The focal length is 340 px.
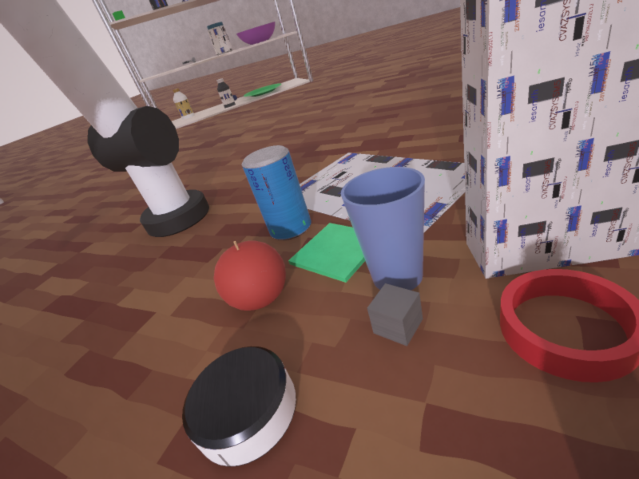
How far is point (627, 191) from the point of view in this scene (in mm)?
277

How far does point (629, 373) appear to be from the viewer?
23.3 cm

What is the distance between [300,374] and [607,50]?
32.9cm

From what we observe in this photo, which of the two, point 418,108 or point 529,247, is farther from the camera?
point 418,108

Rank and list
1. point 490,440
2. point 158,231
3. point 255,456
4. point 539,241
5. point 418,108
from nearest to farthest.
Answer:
point 490,440
point 255,456
point 539,241
point 158,231
point 418,108

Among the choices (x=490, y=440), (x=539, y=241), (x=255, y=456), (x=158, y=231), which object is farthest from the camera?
(x=158, y=231)

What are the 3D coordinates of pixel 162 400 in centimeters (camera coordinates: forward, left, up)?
(31.6, 14.7, -15.0)

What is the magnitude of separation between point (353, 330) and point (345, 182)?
339 mm

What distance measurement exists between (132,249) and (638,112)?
67.8 cm

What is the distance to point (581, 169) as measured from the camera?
0.881 feet

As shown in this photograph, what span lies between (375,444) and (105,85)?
570mm

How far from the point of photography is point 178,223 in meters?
0.601

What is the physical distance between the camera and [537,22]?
21.6cm

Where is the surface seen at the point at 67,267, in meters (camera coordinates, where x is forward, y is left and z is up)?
(0.612, 0.456, -0.051)

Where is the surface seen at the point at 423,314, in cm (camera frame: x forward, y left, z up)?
(31.9, -9.8, -7.1)

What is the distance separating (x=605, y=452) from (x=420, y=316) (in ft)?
0.474

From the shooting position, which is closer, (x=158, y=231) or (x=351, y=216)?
(x=351, y=216)

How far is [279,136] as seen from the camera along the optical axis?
0.983 meters

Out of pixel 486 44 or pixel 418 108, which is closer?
pixel 486 44

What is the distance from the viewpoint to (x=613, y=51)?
22.3 centimetres

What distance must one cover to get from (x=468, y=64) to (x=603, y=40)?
8.3 centimetres

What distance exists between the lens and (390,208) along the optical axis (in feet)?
0.926

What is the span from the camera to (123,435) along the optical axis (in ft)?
0.970
